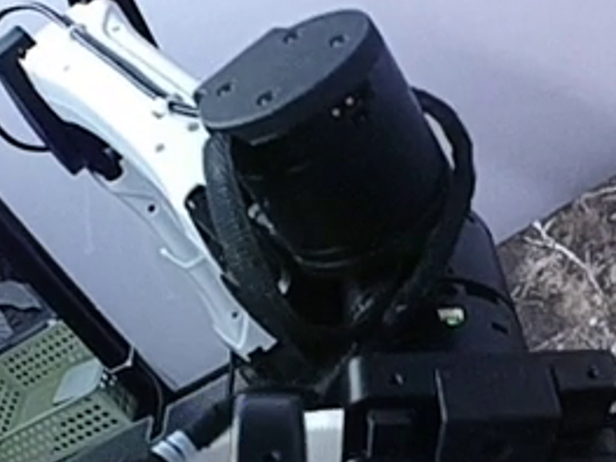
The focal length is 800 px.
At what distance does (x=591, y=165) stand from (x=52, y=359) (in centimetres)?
79.1

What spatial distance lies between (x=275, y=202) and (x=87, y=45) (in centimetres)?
23.0

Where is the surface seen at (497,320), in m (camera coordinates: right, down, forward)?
(0.055, 0.026, 0.228)

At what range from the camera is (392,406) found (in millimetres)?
170

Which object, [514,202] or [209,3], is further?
[514,202]

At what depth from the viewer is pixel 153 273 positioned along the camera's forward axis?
88.9cm

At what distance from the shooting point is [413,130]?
22.1cm

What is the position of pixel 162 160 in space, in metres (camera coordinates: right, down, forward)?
(-0.063, -0.031, 0.345)

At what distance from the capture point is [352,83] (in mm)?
205

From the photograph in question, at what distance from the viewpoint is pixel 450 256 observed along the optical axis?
23.0 centimetres

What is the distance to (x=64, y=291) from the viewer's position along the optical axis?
877 millimetres

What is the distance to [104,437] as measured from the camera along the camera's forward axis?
3.145 feet

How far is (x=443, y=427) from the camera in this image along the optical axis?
0.16 metres

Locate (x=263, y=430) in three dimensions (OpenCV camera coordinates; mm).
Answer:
(-6, 26, 103)

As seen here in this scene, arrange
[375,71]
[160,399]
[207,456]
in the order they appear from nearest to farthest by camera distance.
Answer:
[207,456] → [375,71] → [160,399]

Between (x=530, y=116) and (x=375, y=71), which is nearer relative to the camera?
(x=375, y=71)

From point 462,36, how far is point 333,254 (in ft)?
1.94

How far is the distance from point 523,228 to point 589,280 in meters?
0.14

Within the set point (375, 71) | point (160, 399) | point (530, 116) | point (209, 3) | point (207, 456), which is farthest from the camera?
point (160, 399)

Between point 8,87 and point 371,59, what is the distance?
30.2 cm

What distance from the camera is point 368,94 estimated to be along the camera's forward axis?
20.9cm

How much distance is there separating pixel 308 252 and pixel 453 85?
59.9 cm
